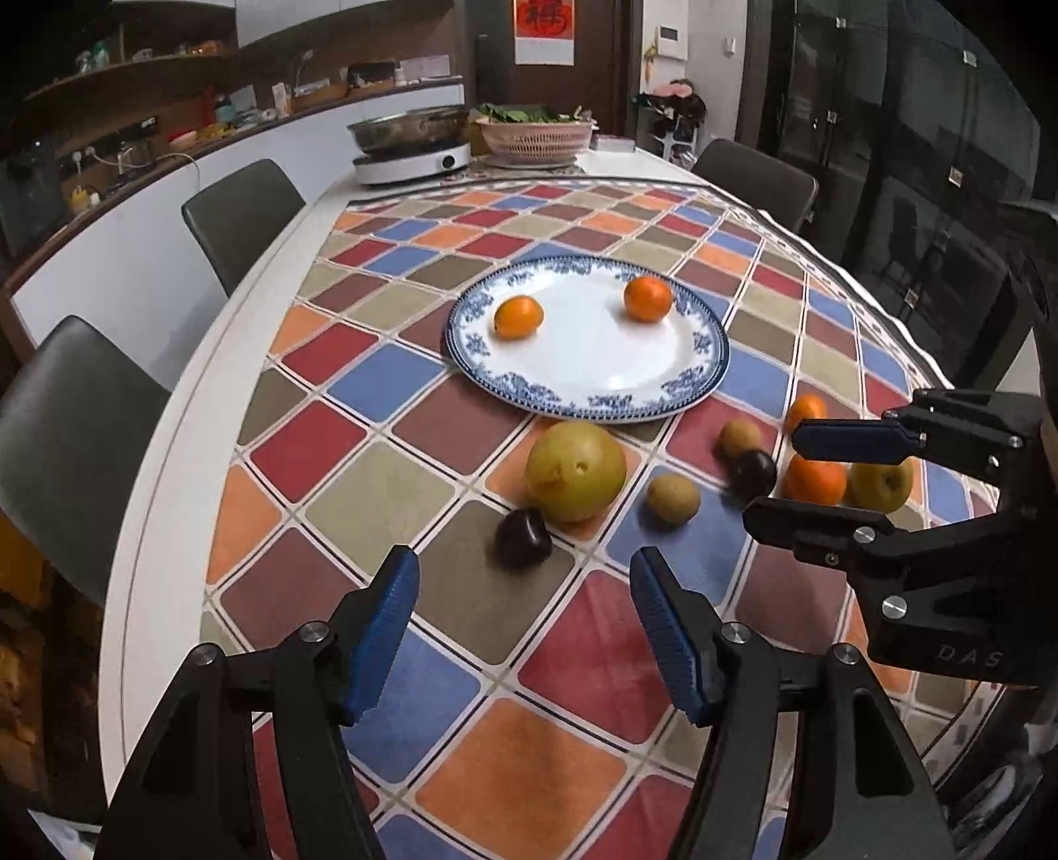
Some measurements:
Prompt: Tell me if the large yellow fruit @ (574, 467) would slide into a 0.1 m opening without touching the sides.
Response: yes

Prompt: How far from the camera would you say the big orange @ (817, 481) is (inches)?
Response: Looks like 7 in.

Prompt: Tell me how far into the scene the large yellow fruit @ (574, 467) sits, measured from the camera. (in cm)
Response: I'd estimate 17 cm.

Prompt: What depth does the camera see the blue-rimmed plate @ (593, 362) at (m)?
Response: I'd estimate 0.28 m.

